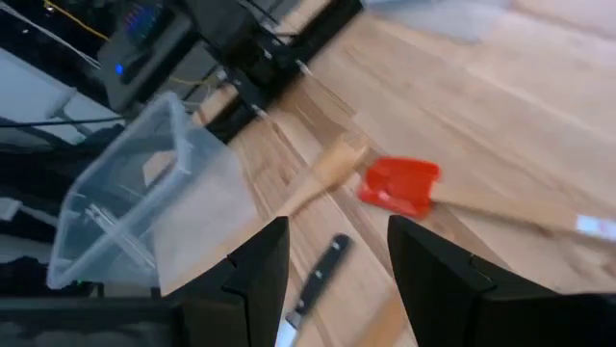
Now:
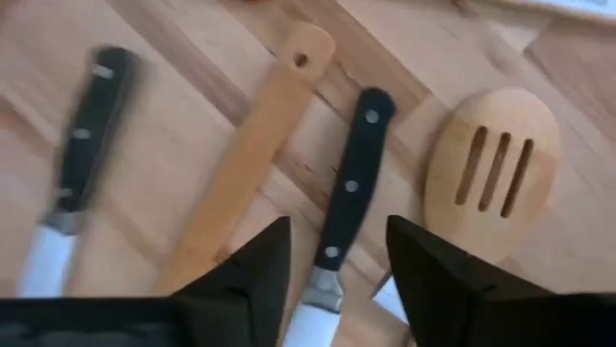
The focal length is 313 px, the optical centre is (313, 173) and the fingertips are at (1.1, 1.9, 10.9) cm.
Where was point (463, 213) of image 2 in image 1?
out of view
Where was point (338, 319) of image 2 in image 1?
out of view
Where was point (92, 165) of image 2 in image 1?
[317, 291]
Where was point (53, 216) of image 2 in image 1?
[290, 314]
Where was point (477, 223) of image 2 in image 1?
out of view
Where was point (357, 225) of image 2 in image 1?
out of view
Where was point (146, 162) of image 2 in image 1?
[343, 296]
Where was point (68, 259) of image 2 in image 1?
[289, 343]
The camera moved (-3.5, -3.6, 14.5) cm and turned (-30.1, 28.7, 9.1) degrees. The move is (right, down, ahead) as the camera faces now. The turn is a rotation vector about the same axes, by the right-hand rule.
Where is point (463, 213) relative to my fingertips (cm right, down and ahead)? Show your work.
In image 1: out of view, so can't triangulate
Depth by eye: about 16.3 cm
Right of the camera = (x - centre x) * depth / focal length = (463 - 313) * 16.3 / 313 = 7.8 cm
Down from the camera = (y - centre y) * depth / focal length = (213 - 173) * 16.3 / 313 = 2.1 cm
From the fingertips = (right, down, depth) - fingertips = (7.8, 2.1, 16.3) - (1.1, 1.9, 10.9) = (6.7, 0.2, 5.4) cm
Is that point where the fingertips would close? no
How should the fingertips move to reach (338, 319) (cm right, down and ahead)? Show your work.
In image 1: out of view, so can't triangulate
Depth by eye: about 17.8 cm
Right of the camera = (x - centre x) * depth / focal length = (338 - 313) * 17.8 / 313 = 1.4 cm
Down from the camera = (y - centre y) * depth / focal length = (319 - 173) * 17.8 / 313 = 8.3 cm
From the fingertips = (right, down, depth) - fingertips = (1.4, 8.3, 17.8) - (1.1, 1.9, 10.9) = (0.3, 6.4, 6.9) cm
Is that point where the fingertips would close? no
